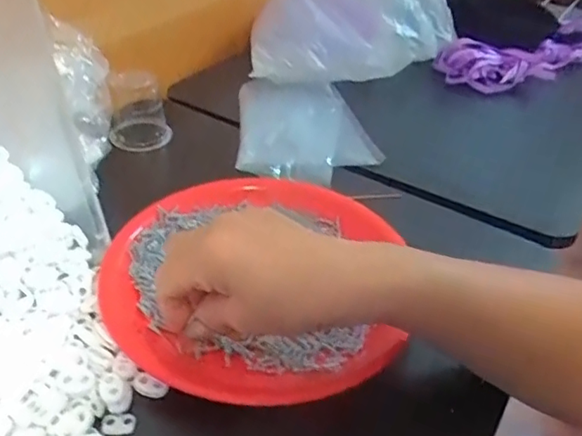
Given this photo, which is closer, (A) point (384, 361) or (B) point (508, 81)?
(A) point (384, 361)

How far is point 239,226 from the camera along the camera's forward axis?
0.316 meters

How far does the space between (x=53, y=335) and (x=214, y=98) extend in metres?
0.388

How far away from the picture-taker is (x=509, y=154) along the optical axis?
3.285 ft

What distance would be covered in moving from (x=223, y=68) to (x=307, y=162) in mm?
184

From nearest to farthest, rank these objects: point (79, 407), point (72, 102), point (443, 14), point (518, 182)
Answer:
point (79, 407), point (72, 102), point (443, 14), point (518, 182)

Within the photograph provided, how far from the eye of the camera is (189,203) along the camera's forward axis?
0.492 m

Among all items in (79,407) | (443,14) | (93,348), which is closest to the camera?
(79,407)

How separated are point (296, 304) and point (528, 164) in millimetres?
852

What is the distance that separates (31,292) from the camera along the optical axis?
0.395 meters

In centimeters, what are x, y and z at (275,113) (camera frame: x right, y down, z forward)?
(-1.7, -11.5, 62.5)

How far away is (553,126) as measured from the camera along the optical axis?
0.929 m

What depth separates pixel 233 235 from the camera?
0.308 meters

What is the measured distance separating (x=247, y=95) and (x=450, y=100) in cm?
34.3

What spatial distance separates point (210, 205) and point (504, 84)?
0.498 m

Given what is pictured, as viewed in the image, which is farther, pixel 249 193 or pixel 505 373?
pixel 249 193

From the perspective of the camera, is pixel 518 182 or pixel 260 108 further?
pixel 518 182

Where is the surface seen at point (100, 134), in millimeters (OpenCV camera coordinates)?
(-183, -80, 544)

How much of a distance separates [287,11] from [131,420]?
1.663ft

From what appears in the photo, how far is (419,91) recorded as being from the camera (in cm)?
81.9

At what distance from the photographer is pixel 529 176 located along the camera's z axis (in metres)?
1.071

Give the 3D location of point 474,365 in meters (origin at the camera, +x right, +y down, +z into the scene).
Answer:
(0.113, 0.090, 0.347)

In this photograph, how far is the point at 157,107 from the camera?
0.593 metres
